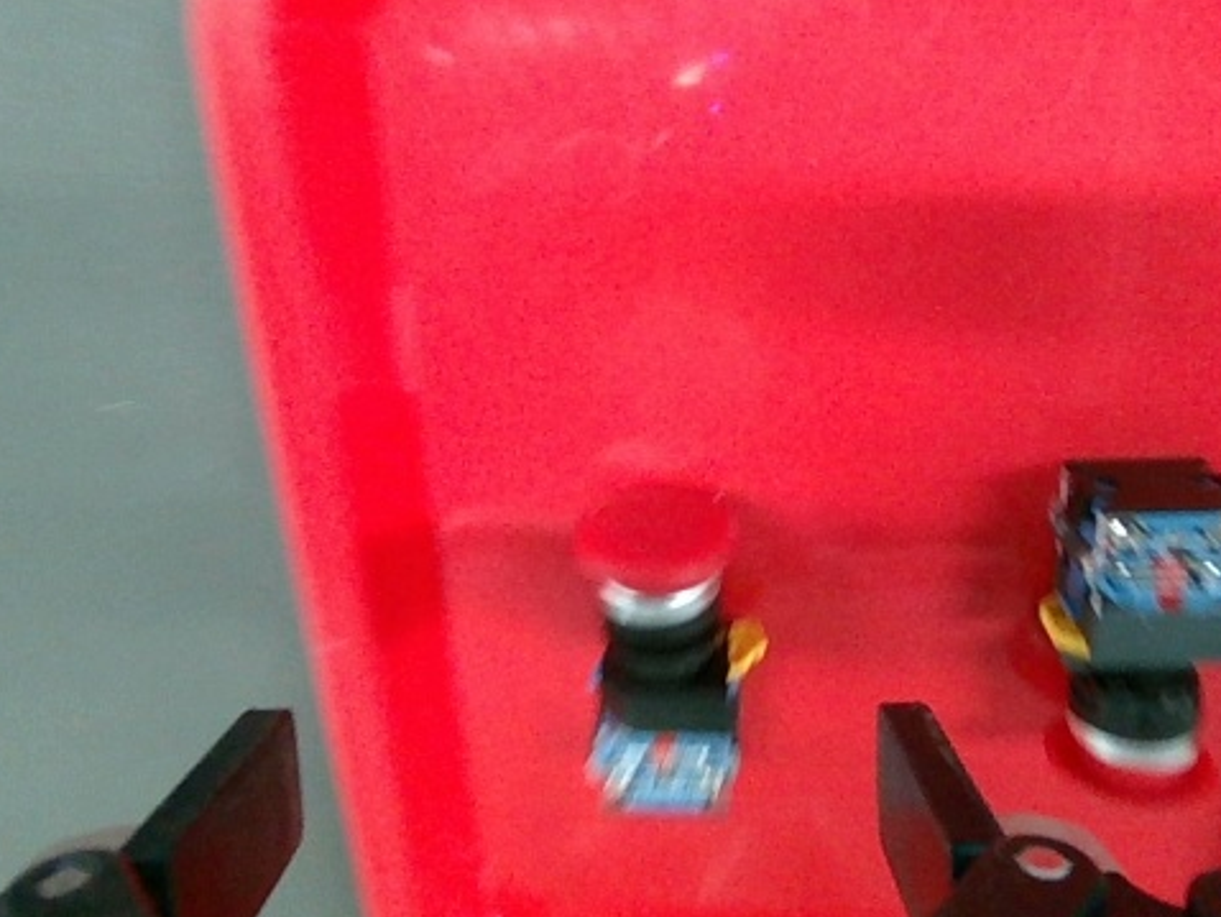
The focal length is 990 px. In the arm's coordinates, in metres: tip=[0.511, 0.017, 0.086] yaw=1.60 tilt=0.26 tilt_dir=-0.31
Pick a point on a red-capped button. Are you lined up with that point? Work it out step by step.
Red-capped button: at (660, 537)
Going straight down, the gripper lands at: (637, 557)
Offset right in the image ≈ 0.004 m
Offset up in the image ≈ 0.003 m
Image right, in the arm's axes = (cos(yaw), sin(yaw)) = (cos(1.60), sin(1.60)) = (-0.029, 1.000)
Image up, in the arm's axes = (-sin(yaw), cos(yaw)) = (-1.000, -0.029)
Move = offset right * image right + offset up * image up = 0.004 * (-0.029, 1.000) + 0.003 * (-1.000, -0.029) = (-0.003, 0.004) m
New position = tip + move = (0.511, 0.017) + (-0.003, 0.004) = (0.508, 0.021) m
Distance to move = sqrt((-0.003)^2 + 0.004^2) = 0.005 m
Lined up (within 0.02 m)? 0.005 < 0.02, so yes
